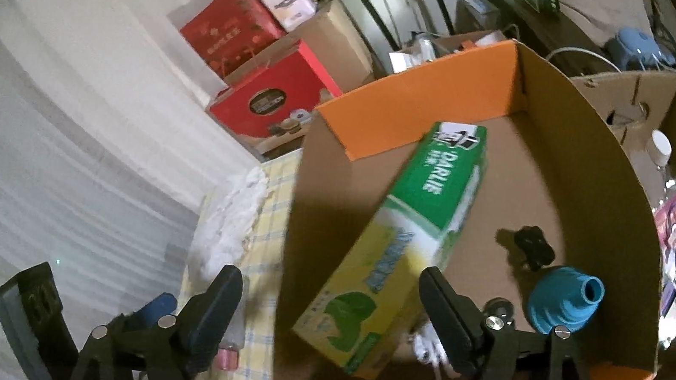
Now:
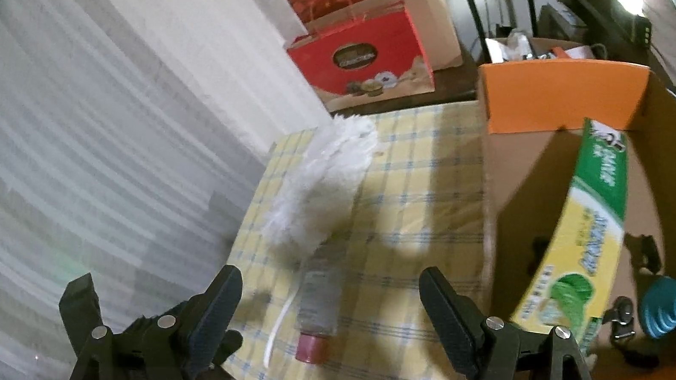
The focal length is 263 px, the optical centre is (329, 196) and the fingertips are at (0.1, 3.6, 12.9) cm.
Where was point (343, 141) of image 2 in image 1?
[234, 194]
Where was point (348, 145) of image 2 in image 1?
[238, 196]
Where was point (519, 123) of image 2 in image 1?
[378, 144]
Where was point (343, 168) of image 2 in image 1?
[233, 216]
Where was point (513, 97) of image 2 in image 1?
[364, 121]
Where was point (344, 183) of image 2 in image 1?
[235, 228]
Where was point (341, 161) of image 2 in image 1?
[232, 211]
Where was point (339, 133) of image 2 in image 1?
[231, 187]
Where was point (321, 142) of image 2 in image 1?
[219, 197]
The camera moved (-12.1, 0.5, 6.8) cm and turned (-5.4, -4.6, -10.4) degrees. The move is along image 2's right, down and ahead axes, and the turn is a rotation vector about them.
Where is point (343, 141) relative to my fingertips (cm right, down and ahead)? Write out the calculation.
Match in image 1: (234, 194)
Lens distortion: too large to triangulate
Estimated depth ≈ 30.7 cm
Right of the camera = (x - centre x) * depth / focal length = (343 - 329) * 30.7 / 263 = 1.6 cm
Down from the camera = (y - centre y) * depth / focal length = (141 - 196) * 30.7 / 263 = -6.4 cm
Offset = (right, down, depth) - fingertips = (1.6, -6.4, 30.7) - (0.1, 3.6, 12.9) = (1.5, -10.0, 17.8) cm
Between the fingers? no
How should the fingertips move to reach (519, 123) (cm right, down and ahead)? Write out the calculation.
Match in image 1: (378, 144)
Lens distortion: too large to triangulate
Estimated depth ≈ 23.3 cm
Right of the camera ≈ 21.5 cm
Down from the camera ≈ -8.3 cm
Offset = (right, down, depth) - fingertips = (21.5, -8.3, 23.3) - (0.1, 3.6, 12.9) = (21.4, -11.9, 10.4) cm
Between the fingers? no
